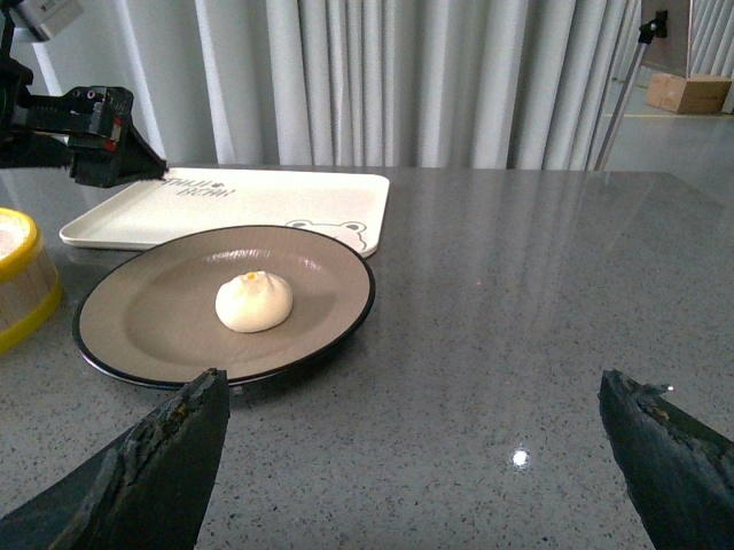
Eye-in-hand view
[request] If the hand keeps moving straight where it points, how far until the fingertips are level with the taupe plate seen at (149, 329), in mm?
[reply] Approximately 203 millimeters.
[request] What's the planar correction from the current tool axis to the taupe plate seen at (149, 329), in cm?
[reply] Go 17.3 centimeters to the left and 13.4 centimeters down.
